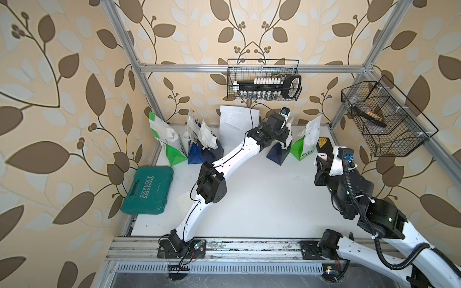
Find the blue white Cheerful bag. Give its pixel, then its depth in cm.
(196, 155), 100.8 cm
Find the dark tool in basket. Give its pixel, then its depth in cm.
(366, 112), 76.1 cm
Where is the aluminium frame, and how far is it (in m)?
(364, 70), 0.926 m
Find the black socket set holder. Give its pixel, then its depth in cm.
(288, 86), 84.7 cm
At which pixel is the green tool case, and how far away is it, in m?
(148, 193), 0.872 m
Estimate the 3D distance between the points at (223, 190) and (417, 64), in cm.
87.0
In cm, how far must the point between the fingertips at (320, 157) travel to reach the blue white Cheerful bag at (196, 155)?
65.5
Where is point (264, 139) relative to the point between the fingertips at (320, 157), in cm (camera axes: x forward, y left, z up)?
1.6, 19.6, 6.3
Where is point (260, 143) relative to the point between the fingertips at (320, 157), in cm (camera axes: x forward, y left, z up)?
0.6, 21.2, 4.8
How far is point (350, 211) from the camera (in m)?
0.459
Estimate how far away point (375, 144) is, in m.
0.641
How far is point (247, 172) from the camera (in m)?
0.959
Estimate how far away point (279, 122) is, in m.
0.671
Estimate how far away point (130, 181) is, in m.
0.910
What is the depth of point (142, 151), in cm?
101.9
